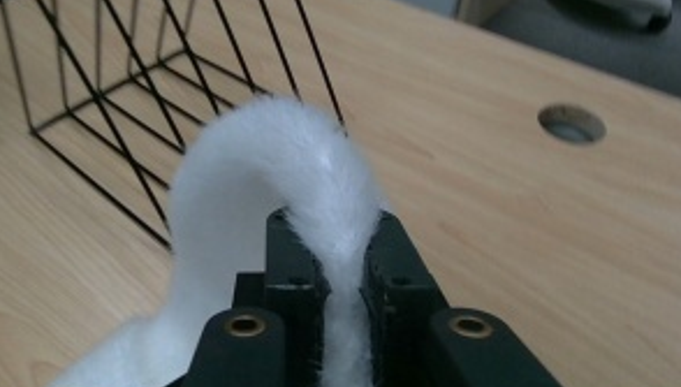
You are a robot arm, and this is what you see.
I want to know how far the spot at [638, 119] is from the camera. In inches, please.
Around 17 in

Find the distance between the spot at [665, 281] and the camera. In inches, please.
Around 12 in

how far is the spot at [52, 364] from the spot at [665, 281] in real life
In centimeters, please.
Around 35 cm

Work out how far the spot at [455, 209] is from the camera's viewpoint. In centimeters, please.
Around 34 cm

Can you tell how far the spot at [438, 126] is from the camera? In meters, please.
Around 0.40 m

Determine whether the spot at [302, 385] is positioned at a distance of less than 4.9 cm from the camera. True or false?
False

